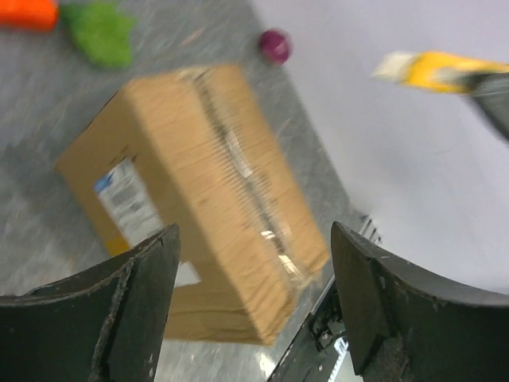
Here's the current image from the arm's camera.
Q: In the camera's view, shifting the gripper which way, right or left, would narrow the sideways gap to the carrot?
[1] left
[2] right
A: 1
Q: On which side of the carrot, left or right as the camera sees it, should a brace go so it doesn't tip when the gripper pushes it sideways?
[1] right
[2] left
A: 2
